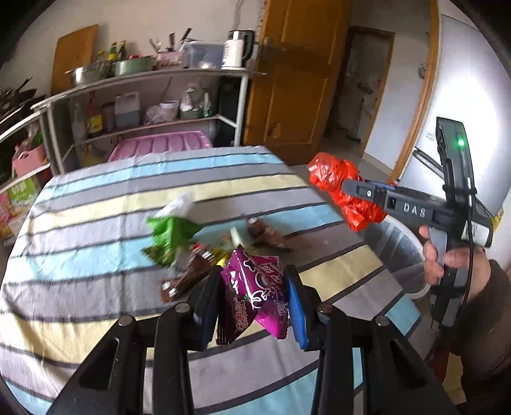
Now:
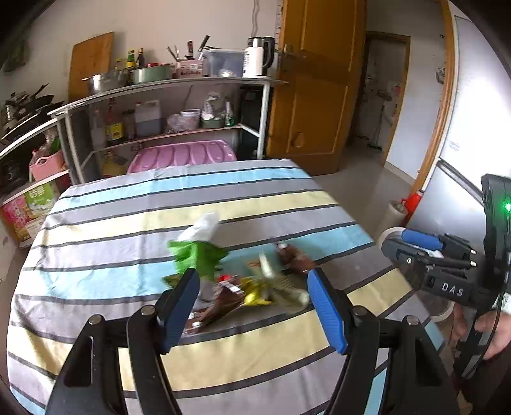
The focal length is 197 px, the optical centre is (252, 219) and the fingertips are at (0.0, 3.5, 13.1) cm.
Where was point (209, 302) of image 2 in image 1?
[184, 272]
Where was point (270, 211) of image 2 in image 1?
[243, 192]
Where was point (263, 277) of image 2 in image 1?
[233, 247]
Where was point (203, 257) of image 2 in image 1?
[178, 230]
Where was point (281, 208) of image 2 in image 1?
[253, 189]
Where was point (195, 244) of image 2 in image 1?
[170, 219]
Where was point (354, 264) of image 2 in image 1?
[323, 239]
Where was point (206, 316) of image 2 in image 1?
[180, 284]
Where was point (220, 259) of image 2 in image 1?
[194, 233]
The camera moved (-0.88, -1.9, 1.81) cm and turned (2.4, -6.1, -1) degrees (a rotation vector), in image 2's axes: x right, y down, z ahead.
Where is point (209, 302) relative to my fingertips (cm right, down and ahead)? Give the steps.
Match in image 1: (184, 272)
Lens distortion: too large to triangulate
Estimated depth ≈ 17.7 cm
Right of the camera ≈ -4.2 cm
Down from the camera ≈ 8.1 cm
Offset = (right, down, depth) - fingertips = (-4.2, 8.1, 17.7) - (0.0, 3.5, 13.1) = (-4.2, 4.6, 4.6) cm
If I closed now, would that point be between the fingertips? no
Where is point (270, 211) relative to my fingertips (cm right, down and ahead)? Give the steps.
Match in image 1: (243, 192)
Lens distortion: small
Corrected for the turn = (243, 192) rotated by (-2.4, 6.1, 1) degrees = (264, 200)
Disparity in y = 200 - 211 = -11 px
Pixels from centre = 200 - 219 = -19 px
Depth = (focal length × move down - pixels from centre × move ahead) / disparity = (197 × (-1.9) - (-19) × 1.81) / (-11) = (-374.3 - (-34.39)) / (-11) = -339.91 / (-11) = 30.9 cm
Right of the camera = (x - centre x) × depth / focal length = (270 - 252) × 30.9 / 197 = 2.8 cm
Down from the camera = (y - centre y) × depth / focal length = (211 - 219) × 30.9 / 197 = -1.3 cm
Offset = (right, down, depth) - fingertips = (2.8, -1.3, 30.9) - (0.0, 3.5, 13.1) = (2.8, -4.8, 17.8) cm
If I closed now, would that point be between the fingertips? no
